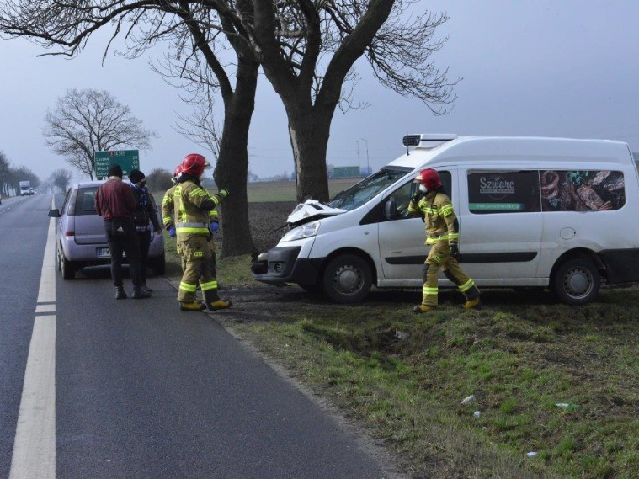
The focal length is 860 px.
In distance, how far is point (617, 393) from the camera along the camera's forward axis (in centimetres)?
656

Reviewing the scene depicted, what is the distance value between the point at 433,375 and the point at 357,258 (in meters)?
3.35

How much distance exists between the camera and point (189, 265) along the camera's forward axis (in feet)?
34.8

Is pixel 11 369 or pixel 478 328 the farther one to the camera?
pixel 478 328

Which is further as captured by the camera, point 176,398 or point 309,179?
point 309,179

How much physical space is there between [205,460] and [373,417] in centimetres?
131

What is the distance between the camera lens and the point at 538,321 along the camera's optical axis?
9943mm

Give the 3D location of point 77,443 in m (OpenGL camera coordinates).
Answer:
(-1.51, -1.27, -5.37)

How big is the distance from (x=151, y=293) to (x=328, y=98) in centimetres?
431

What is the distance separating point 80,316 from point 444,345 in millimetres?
4584

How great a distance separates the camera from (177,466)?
16.1ft

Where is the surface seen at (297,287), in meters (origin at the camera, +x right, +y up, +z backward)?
(-0.33, -0.72, -12.97)

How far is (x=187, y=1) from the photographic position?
618 inches

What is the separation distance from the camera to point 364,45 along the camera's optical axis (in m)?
13.9

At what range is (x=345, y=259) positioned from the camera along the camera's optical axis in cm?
1104

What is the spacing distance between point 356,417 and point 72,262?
10153 mm

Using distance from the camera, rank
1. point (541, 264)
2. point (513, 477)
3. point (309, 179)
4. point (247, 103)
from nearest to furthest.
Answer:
1. point (513, 477)
2. point (541, 264)
3. point (309, 179)
4. point (247, 103)

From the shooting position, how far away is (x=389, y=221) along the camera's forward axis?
11026 millimetres

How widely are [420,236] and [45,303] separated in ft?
17.3

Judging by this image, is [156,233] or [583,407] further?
[156,233]

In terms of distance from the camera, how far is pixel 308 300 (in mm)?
11585

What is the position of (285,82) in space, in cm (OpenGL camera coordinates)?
(-55, 255, -1403)

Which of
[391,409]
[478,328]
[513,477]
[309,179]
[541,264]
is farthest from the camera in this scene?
[309,179]
